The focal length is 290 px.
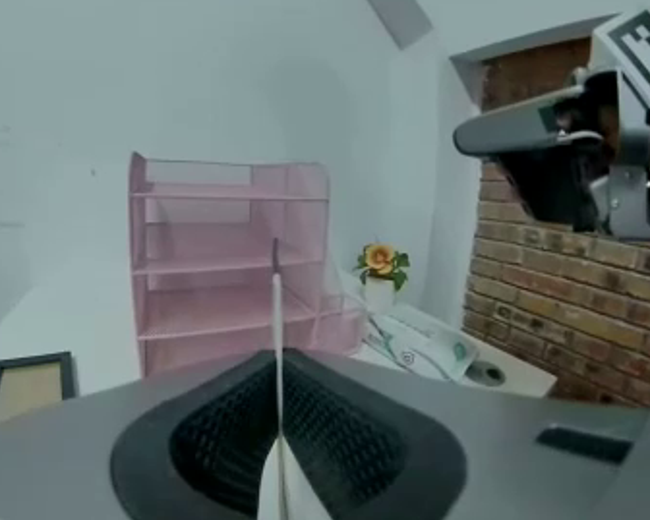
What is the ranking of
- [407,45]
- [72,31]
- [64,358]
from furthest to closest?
[407,45] → [72,31] → [64,358]

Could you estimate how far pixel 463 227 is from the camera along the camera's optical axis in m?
0.894

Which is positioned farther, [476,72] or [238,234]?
[476,72]

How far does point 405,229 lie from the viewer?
88.1 cm

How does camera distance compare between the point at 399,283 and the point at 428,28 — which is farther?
the point at 428,28

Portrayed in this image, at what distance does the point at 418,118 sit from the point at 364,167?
22.3 centimetres

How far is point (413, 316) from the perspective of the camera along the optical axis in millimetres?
598

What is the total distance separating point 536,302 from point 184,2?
3.846ft

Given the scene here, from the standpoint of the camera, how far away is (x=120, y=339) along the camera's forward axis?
0.374 metres

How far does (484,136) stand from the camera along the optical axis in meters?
0.197

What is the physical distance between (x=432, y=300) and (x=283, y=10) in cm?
92.2

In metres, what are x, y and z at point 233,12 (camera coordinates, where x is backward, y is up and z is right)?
(-0.511, 0.578, -0.199)

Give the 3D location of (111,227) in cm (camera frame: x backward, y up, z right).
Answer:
(-50.7, 5.8, -44.4)

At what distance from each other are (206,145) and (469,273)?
0.871 meters

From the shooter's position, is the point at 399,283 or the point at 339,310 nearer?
the point at 339,310

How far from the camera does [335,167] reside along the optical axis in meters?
0.761

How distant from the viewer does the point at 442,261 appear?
87.5 cm

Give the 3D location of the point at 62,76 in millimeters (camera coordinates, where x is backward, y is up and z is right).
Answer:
(-367, 358, -519)

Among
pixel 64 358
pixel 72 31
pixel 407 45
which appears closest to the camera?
pixel 64 358

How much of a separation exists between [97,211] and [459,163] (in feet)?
3.142

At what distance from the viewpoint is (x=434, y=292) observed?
0.890 meters

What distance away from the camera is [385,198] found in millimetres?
877

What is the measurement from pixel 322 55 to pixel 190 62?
0.351 meters
